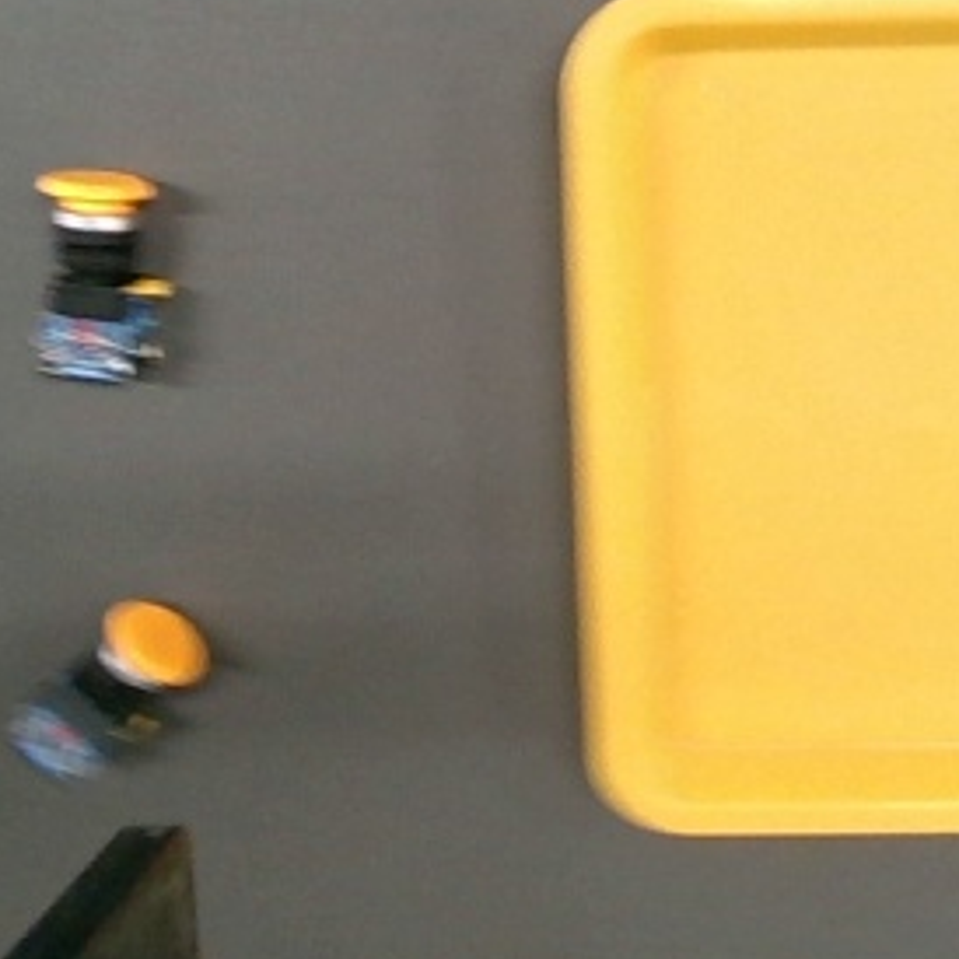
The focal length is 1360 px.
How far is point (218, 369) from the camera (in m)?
0.549
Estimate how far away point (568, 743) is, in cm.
58.0
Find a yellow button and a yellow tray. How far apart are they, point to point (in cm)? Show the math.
Yellow button: pixel (159, 645), depth ~ 55.6 cm
Yellow tray: pixel (936, 253), depth ~ 52.2 cm
Gap across the image ~ 35.0 cm
Depth gap = 55.6 - 52.2 = 3.4 cm
Distance = sqrt(gap across the image**2 + depth gap**2) = sqrt(35.0**2 + 3.4**2) = 35.2 cm
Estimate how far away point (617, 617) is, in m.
0.535
